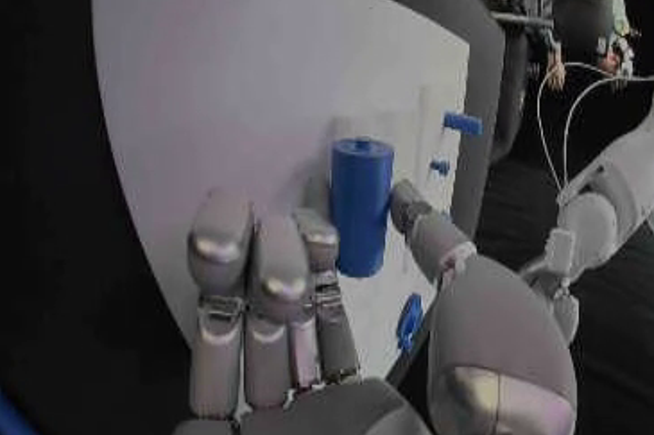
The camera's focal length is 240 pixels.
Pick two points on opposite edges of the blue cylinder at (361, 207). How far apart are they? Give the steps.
Real span ≈ 3.3 cm
Opposite edges: (331, 206), (387, 208)
Apparent span = √((387 − 331)² + (208 − 206)²) = 56 px
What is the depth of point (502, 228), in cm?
145.7
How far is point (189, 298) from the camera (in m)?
0.093
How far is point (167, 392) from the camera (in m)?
0.094
